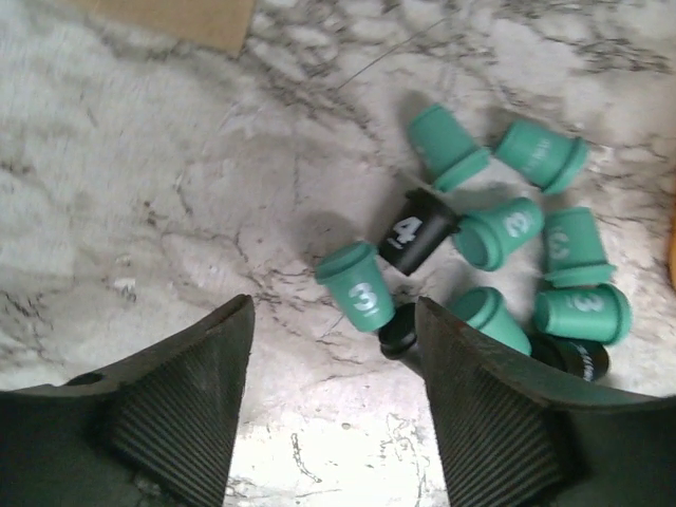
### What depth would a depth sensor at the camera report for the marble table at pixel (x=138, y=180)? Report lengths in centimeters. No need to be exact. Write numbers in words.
twenty-three centimetres

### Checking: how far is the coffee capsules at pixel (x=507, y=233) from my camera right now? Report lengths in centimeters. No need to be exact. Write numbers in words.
twenty-two centimetres

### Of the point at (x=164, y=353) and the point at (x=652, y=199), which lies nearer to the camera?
the point at (x=164, y=353)

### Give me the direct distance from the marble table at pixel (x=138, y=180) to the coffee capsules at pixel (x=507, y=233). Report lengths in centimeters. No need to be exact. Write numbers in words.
twenty centimetres

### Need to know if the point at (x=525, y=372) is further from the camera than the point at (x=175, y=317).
no

